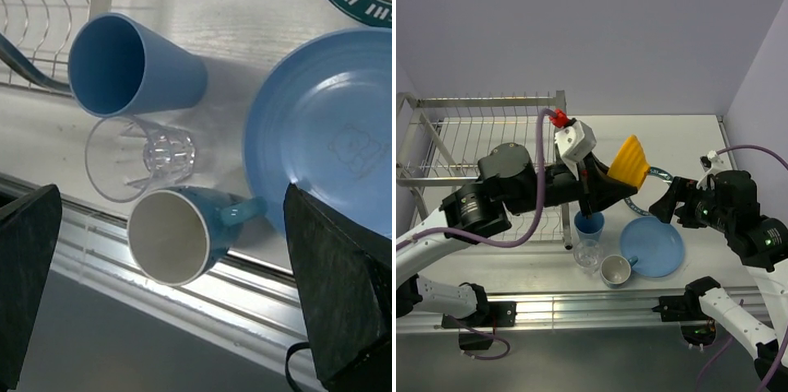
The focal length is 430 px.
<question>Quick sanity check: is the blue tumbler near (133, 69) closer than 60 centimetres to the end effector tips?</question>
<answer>yes</answer>
